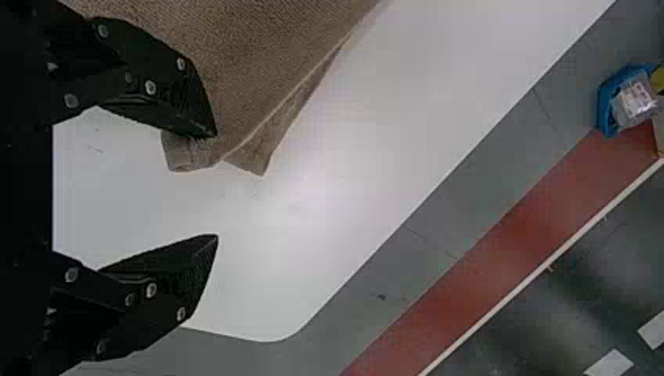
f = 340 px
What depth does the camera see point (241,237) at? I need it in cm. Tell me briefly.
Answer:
The estimated depth of point (241,237) from the camera is 30.1 cm.
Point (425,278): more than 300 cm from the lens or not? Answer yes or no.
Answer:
no
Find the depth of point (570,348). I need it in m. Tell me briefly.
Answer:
Along the camera's viewing axis, point (570,348) is 3.995 m out.
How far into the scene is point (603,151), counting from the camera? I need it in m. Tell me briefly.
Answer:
From where the picture was taken, point (603,151) is about 1.941 m away.
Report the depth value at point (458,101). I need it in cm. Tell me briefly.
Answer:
In this image, the depth of point (458,101) is roughly 30.8 cm.
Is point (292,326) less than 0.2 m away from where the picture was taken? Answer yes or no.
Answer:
no
